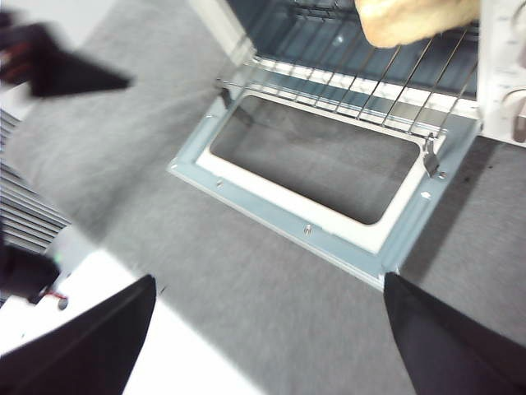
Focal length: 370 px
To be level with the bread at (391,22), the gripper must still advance two hundred seven millimetres.
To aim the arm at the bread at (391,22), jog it ninety-two millimetres to the right and ninety-three millimetres up.
